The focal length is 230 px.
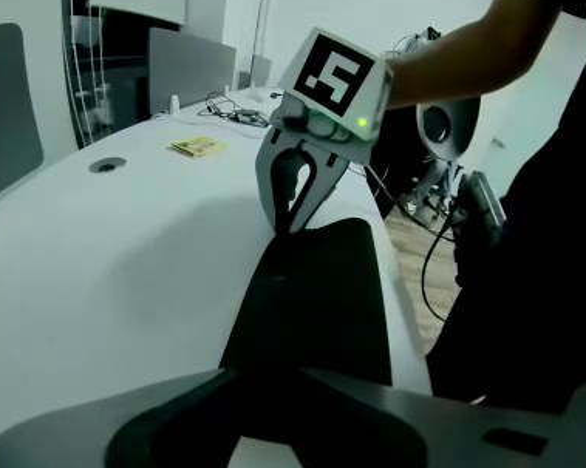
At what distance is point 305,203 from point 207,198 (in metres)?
0.15

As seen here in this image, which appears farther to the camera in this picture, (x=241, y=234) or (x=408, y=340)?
(x=241, y=234)

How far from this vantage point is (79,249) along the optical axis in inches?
7.32

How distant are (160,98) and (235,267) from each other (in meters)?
0.64

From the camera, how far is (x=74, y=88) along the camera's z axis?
1.397ft

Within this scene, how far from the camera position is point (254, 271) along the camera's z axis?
23.2 cm

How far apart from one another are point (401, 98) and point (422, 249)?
1941 mm

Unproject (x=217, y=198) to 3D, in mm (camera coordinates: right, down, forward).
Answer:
(-106, -52, 318)

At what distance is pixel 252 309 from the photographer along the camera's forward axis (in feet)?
0.62

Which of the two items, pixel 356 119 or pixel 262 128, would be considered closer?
pixel 356 119

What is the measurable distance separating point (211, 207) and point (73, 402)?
25.8cm

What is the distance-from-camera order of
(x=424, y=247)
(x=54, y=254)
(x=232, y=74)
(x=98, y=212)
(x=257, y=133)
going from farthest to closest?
(x=424, y=247), (x=232, y=74), (x=257, y=133), (x=98, y=212), (x=54, y=254)

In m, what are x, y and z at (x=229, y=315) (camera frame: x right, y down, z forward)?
(-0.053, 0.070, 0.185)

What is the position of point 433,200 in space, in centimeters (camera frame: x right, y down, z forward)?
(169.3, -42.4, 266.3)

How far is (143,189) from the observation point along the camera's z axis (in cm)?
29.6

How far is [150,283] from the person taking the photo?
18.5 centimetres

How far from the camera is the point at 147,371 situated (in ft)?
0.42

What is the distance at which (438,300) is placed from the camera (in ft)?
4.78

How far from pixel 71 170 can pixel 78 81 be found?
0.41 metres

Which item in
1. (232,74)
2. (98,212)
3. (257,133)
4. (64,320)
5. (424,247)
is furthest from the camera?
(424,247)

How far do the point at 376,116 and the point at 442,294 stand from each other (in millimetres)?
1756

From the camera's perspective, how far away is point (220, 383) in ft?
0.26

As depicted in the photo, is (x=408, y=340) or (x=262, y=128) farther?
(x=262, y=128)
